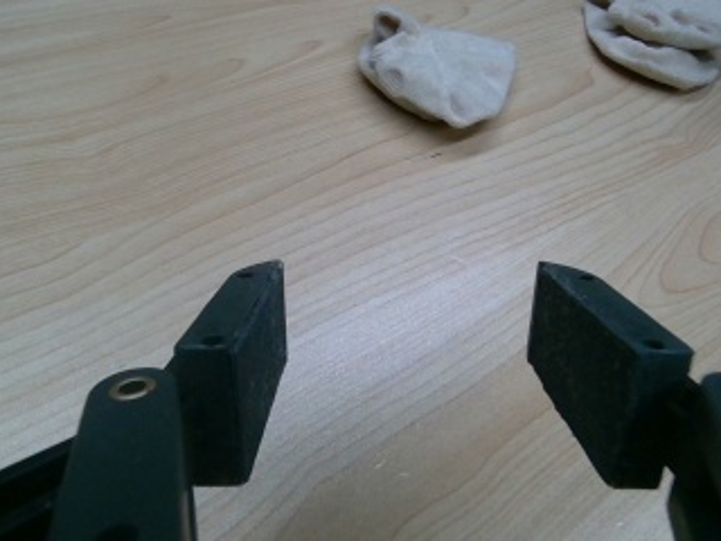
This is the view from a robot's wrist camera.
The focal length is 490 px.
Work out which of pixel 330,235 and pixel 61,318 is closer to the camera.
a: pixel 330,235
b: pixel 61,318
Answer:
b
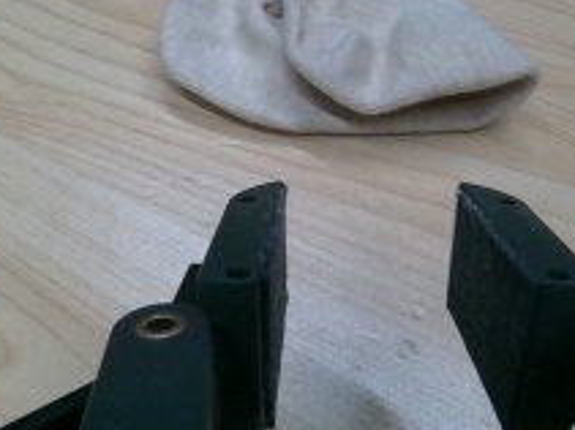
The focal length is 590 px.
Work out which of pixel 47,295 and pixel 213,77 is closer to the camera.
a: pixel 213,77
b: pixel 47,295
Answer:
b
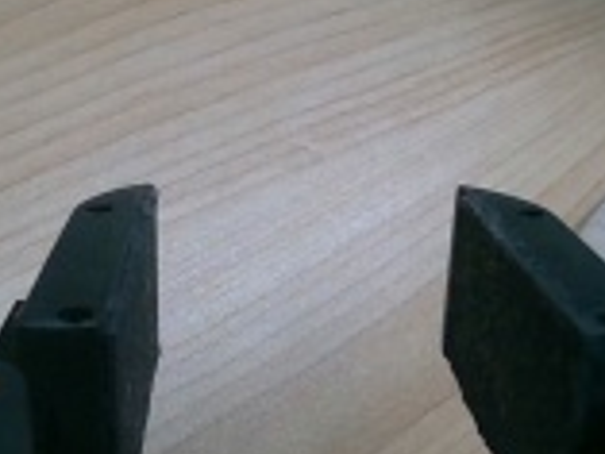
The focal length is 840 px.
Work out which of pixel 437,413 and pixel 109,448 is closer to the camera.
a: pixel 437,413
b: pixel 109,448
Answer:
b
